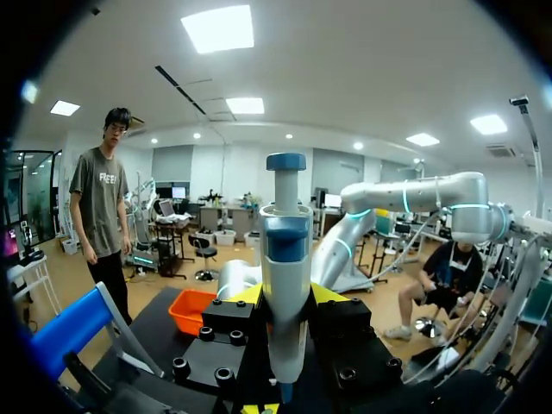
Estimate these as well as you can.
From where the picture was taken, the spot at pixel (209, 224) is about 378.5 cm away.
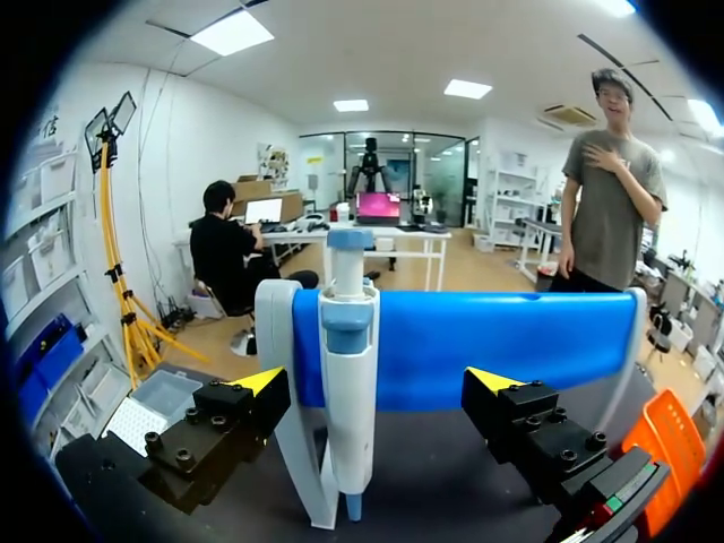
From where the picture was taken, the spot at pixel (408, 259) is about 332.1 cm away.
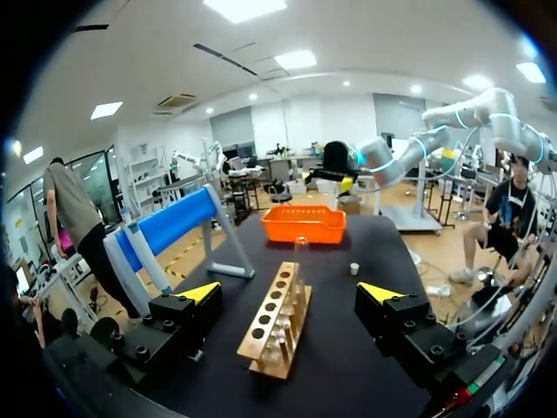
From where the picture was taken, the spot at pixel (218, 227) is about 269.6 cm away.
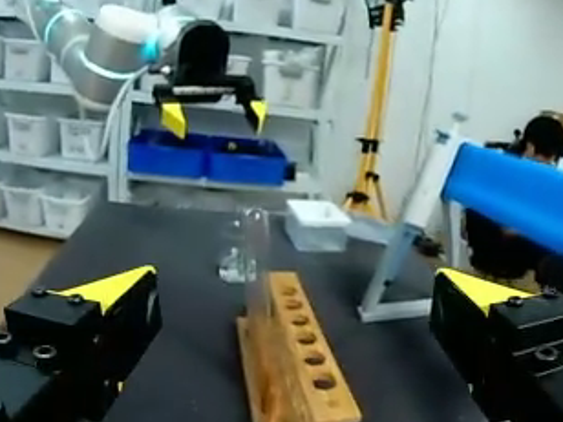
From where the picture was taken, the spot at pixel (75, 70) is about 55.2 cm away.
